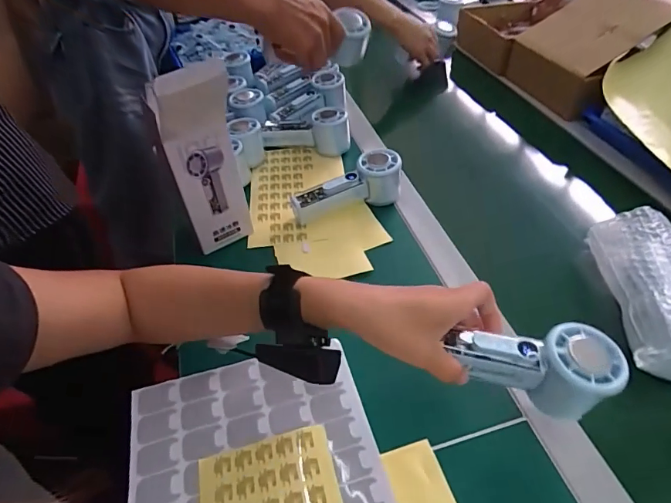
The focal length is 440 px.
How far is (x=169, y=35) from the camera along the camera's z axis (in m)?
0.885

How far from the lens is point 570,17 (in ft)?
2.676

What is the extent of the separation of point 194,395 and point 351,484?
0.161 metres

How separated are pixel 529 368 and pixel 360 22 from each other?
1.667ft

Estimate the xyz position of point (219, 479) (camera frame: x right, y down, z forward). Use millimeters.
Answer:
(-91, 180, 346)

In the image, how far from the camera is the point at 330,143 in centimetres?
68.7

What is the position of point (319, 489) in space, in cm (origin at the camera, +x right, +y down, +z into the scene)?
(-1.2, 18.1, 33.4)

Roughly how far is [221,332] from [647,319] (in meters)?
0.395

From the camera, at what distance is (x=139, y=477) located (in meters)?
0.352

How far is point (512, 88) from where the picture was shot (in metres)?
0.821

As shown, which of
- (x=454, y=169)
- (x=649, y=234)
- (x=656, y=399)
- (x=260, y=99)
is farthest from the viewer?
(x=454, y=169)

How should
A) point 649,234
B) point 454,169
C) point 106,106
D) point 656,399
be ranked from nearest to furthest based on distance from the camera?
point 649,234 → point 656,399 → point 106,106 → point 454,169

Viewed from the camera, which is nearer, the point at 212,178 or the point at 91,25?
the point at 212,178

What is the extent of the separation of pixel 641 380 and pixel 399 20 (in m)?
0.676

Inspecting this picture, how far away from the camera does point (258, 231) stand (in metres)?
0.585

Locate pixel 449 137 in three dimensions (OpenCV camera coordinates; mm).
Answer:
(264, -265, 1022)

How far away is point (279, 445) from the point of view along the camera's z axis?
35.9 centimetres

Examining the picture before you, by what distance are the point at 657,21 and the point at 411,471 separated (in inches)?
33.97

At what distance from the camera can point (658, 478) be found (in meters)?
0.587

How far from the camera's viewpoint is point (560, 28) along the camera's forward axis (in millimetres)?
828

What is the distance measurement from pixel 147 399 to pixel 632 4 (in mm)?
951

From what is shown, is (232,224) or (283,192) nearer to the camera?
(232,224)

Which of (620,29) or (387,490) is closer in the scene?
(387,490)
